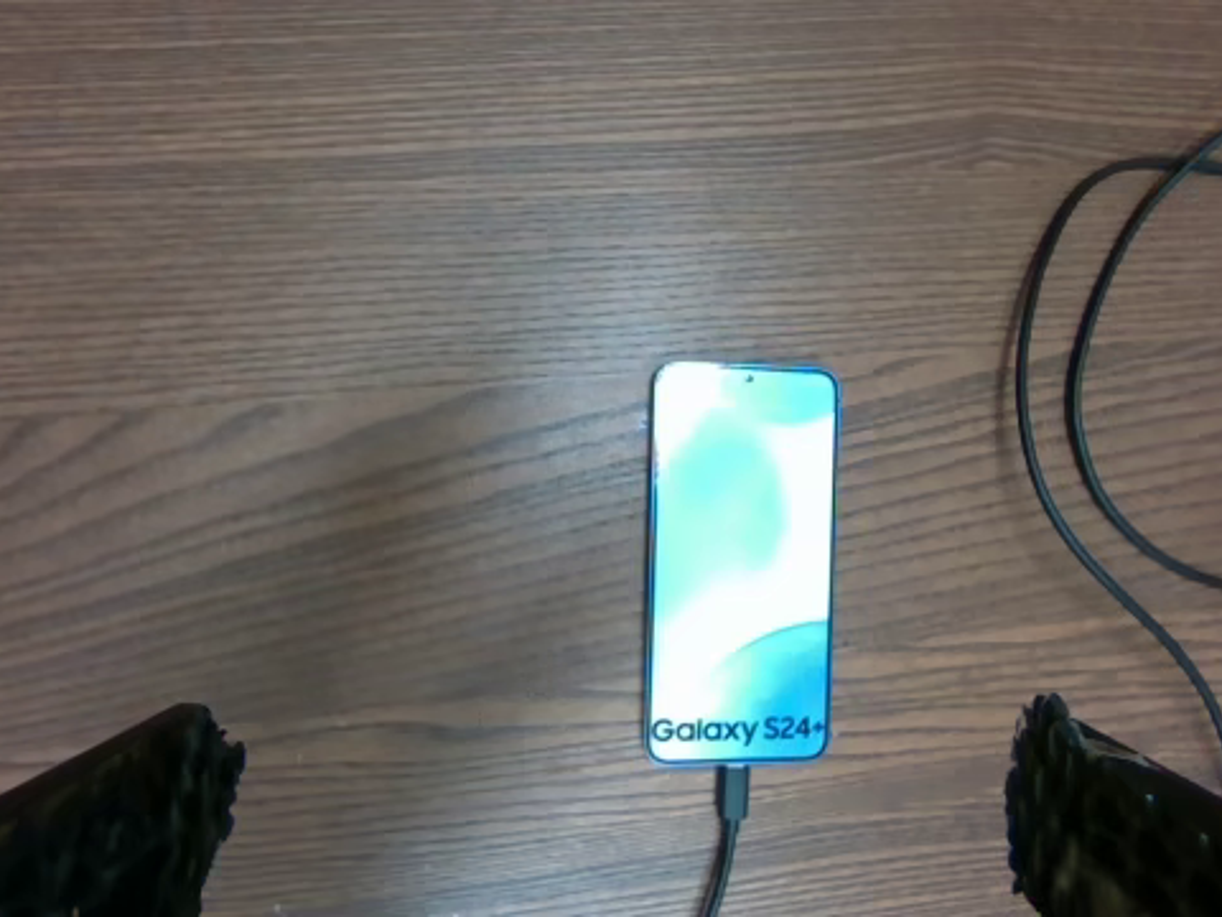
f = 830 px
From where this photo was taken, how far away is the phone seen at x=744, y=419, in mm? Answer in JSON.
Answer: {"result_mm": 329}
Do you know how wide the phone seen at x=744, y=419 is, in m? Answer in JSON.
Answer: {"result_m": 0.073}
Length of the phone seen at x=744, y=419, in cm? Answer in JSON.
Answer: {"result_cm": 15.8}
